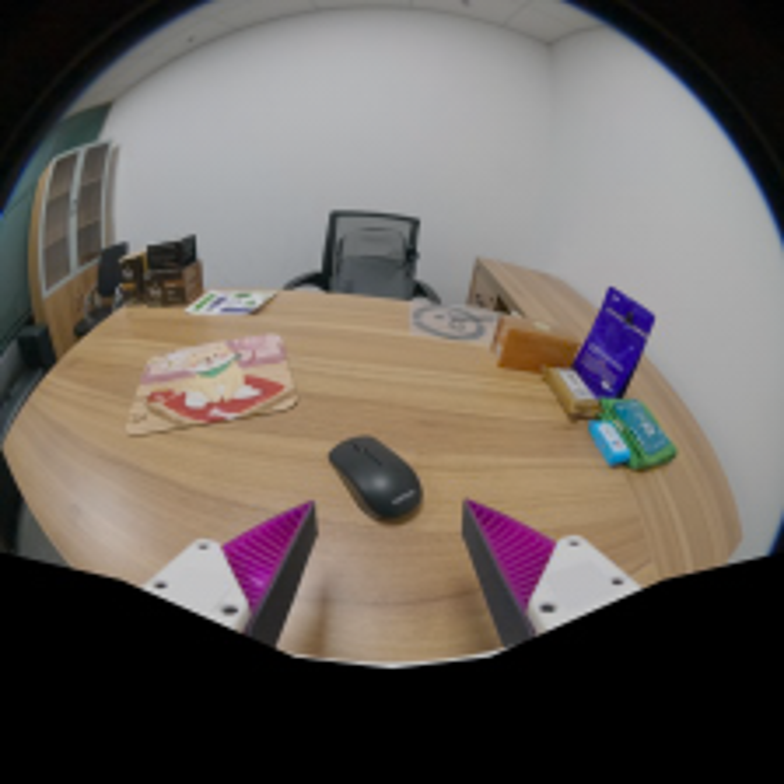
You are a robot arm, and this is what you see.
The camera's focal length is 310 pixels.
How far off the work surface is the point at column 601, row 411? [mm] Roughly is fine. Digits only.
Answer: 17
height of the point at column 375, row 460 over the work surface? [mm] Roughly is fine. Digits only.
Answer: 30
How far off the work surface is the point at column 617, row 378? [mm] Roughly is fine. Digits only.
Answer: 57
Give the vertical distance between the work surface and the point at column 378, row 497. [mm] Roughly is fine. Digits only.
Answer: 25
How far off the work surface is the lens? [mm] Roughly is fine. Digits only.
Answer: 262
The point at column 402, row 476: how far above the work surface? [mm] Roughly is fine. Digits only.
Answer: 32
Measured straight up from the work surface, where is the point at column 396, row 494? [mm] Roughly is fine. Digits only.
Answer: 28
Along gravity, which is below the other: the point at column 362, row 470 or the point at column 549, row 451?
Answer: point at column 549, row 451
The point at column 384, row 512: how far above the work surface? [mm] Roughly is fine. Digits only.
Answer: 16
